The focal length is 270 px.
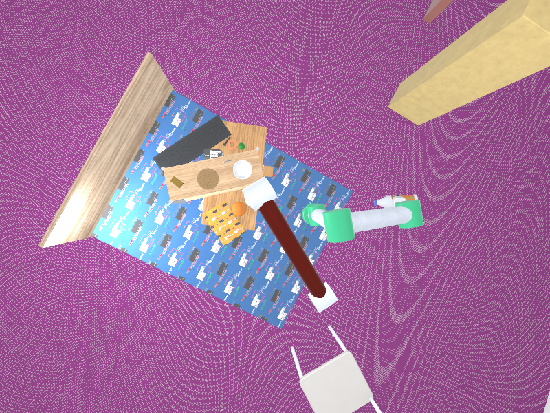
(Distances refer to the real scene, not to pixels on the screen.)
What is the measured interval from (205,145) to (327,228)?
909 mm

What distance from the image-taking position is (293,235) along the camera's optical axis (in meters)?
0.896

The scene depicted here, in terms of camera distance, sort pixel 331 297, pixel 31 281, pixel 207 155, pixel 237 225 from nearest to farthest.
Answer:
pixel 331 297, pixel 207 155, pixel 237 225, pixel 31 281

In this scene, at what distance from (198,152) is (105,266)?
1450 millimetres

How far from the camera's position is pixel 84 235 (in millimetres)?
1419

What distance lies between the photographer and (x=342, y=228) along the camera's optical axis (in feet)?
3.051

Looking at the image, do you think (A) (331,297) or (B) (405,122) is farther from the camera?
(B) (405,122)

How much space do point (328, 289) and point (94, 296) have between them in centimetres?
214.9

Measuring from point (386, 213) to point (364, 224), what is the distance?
13.2 cm

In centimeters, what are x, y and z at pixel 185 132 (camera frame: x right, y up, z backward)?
(-50.3, 41.4, -153.8)

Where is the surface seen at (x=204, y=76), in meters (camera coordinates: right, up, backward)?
(-0.596, 1.102, -2.323)

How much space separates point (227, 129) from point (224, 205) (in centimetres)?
42.6

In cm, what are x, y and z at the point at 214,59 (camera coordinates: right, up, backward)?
(-51.1, 124.6, -233.0)

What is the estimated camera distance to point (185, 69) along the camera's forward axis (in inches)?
90.80

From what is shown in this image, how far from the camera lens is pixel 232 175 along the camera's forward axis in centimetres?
127.2

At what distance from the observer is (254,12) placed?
2360 millimetres

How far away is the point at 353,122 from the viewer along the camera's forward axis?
2464mm

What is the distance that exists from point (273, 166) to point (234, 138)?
27.8 cm

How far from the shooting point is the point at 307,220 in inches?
62.28

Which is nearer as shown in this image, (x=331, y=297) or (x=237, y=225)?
(x=331, y=297)

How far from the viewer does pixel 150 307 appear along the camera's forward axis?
7.546 ft

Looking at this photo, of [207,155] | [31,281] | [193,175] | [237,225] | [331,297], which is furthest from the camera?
[31,281]

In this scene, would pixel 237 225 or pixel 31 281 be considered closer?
pixel 237 225
